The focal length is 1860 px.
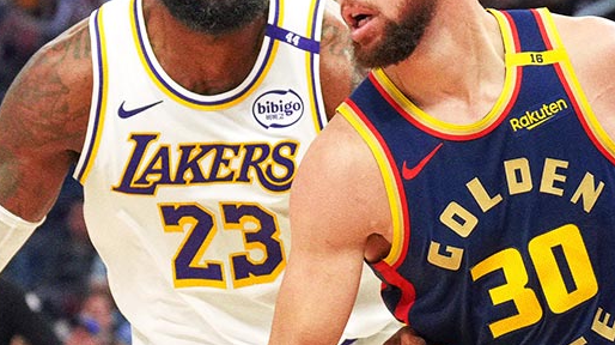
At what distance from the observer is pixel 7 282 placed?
8595 mm

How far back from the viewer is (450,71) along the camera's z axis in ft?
12.2

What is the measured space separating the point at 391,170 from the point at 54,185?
4.33ft

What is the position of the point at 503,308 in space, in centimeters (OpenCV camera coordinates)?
(38, 26, 361)

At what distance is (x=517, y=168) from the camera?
3620 millimetres

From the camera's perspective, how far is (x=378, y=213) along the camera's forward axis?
11.8 ft

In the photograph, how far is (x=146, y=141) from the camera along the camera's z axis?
441 cm

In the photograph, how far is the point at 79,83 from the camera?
4.46 m

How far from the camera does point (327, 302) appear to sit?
3.56 meters

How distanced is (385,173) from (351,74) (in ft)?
3.01

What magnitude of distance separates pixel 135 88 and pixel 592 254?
1.32m

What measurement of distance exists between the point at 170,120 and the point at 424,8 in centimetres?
94

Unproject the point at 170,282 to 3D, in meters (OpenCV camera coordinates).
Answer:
(-0.33, 0.26, 4.48)

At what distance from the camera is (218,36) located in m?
4.41

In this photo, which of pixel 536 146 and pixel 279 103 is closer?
pixel 536 146

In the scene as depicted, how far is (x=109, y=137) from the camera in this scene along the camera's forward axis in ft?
14.5

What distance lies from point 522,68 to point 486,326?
0.52 meters

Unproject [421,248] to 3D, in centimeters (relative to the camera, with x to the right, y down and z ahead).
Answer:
(22, 15, 361)

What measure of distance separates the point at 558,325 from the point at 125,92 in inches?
52.3

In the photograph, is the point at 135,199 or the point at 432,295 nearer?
the point at 432,295

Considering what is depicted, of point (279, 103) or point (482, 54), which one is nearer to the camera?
point (482, 54)
